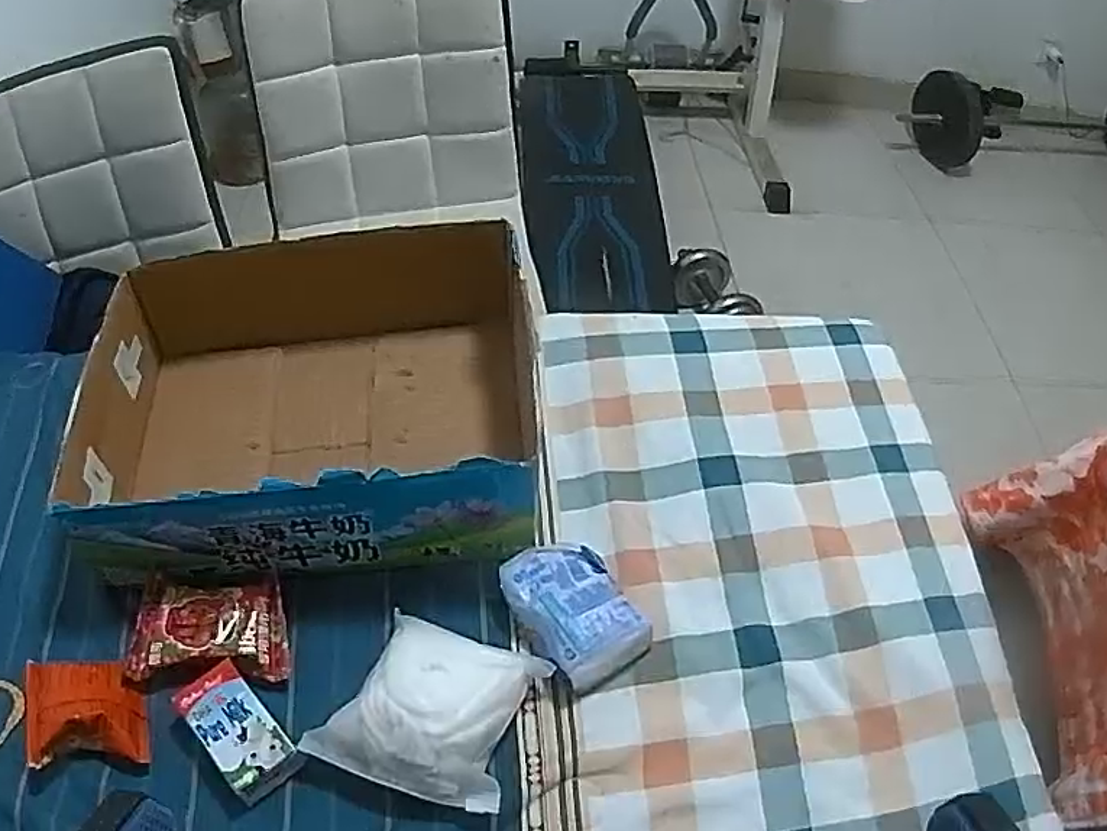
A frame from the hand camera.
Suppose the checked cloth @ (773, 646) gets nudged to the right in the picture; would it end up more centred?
no
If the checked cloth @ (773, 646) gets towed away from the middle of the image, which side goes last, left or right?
left
